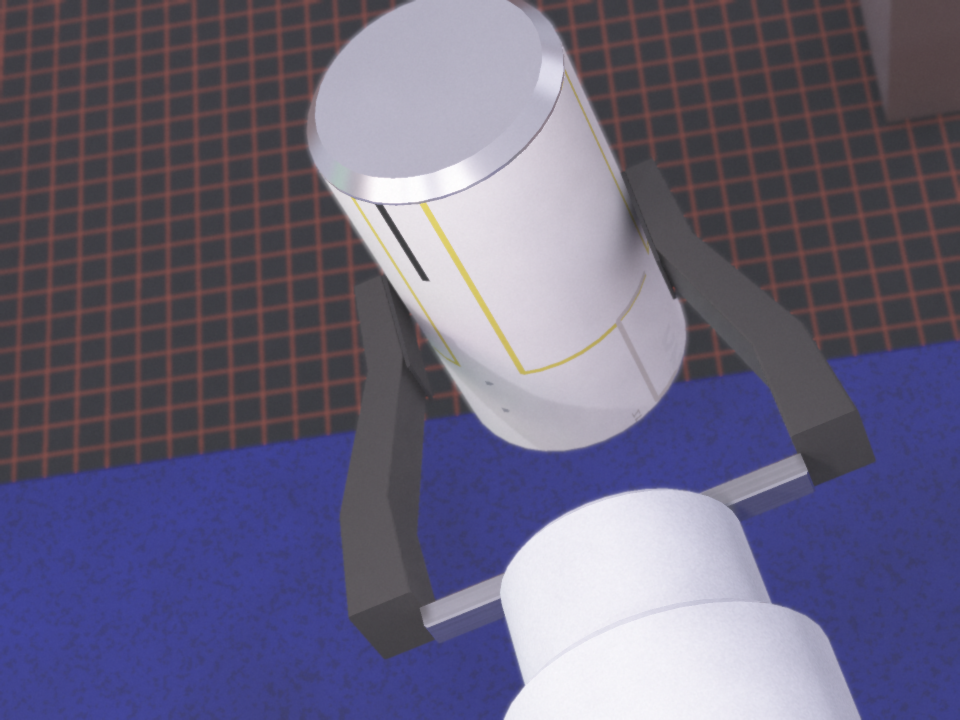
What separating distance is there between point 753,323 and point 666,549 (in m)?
0.070

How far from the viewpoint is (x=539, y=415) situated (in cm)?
52.7

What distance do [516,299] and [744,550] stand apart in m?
0.092

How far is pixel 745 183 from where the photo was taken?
68.02 inches

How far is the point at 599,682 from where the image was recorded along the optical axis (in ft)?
1.289

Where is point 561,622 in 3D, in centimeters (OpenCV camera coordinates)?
(1.7, 5.6, 41.6)

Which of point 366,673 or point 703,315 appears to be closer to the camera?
point 703,315

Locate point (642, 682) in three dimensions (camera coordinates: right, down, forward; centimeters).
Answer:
(3.2, 6.4, 38.9)

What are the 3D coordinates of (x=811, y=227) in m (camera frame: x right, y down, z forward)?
(0.286, -0.114, 1.696)

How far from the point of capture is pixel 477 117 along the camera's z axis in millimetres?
457

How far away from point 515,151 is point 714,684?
135mm

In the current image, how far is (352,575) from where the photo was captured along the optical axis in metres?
0.459

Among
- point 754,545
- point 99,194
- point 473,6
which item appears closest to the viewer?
point 473,6

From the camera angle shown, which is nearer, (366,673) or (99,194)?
(366,673)

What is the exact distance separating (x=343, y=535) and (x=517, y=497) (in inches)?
10.84

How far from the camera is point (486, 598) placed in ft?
1.479

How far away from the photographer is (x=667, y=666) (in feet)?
1.278

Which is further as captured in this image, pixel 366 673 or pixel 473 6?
pixel 366 673

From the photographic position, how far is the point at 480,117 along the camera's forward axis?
457mm

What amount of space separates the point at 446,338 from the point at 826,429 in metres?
0.112

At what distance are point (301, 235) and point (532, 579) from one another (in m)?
1.373

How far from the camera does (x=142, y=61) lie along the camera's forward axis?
74.99 inches

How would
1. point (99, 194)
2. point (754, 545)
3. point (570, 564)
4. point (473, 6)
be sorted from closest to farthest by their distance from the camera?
point (570, 564)
point (473, 6)
point (754, 545)
point (99, 194)
